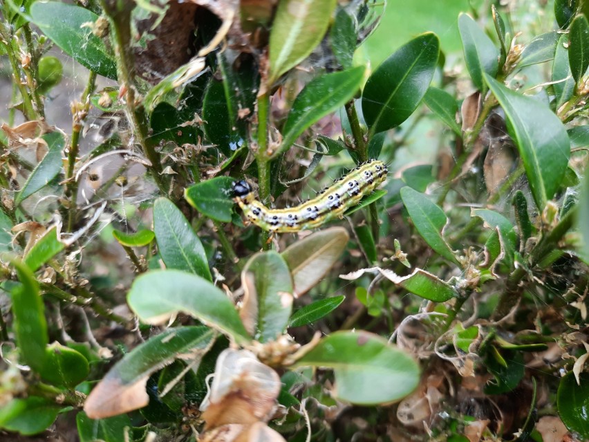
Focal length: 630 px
Tell me how far it is between the caterpillar body segment at (314, 205) and the curled dry leaf at (240, 391). (in millimeters)
=> 68 mm.
Tell me how far it is between the green leaf at (535, 140) and the green stem at (75, 146). (in millimeters)
=> 94 mm.
Tell me how far it is between pixel (379, 357) and pixel (180, 155). (in millimeters)
=> 64 mm.
Tell me how far it is between pixel (327, 256) and pixel (195, 348). (in millimeters)
=> 28 mm.
What distance separates the caterpillar body segment from the camera, in millimeters?
=> 157 mm.
whats closer to the camera the curled dry leaf at (240, 391) or the green stem at (75, 146)
=> The curled dry leaf.
